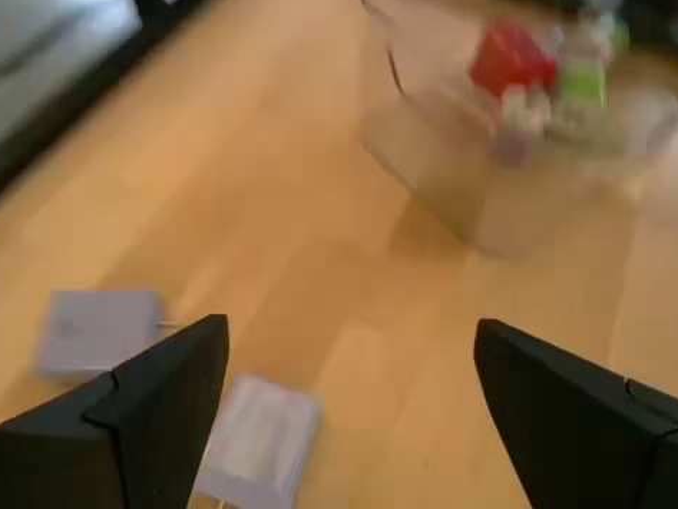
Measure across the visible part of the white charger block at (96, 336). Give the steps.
Actual size: about 5.8 cm
Edges: (42, 336), (159, 336)
Apparent size = 159 - 42 = 117 px
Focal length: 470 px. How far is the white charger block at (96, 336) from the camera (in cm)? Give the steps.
Depth = focal length * actual size / apparent size = 470 * 5.8 / 117 = 23.3 cm
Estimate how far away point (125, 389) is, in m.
0.07
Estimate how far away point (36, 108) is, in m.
0.33
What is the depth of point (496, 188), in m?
0.32
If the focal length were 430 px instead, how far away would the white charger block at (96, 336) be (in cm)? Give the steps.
Depth = focal length * actual size / apparent size = 430 * 5.8 / 117 = 21.3 cm
